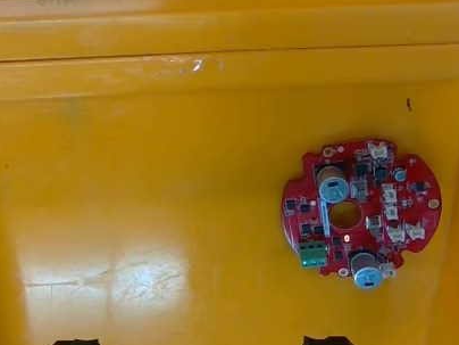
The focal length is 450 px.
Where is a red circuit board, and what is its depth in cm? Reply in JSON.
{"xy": [394, 206], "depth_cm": 25.4}
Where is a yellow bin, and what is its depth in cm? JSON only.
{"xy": [135, 44], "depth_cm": 16.9}
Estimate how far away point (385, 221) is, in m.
0.260
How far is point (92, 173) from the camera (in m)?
0.259
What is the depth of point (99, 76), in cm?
17.3
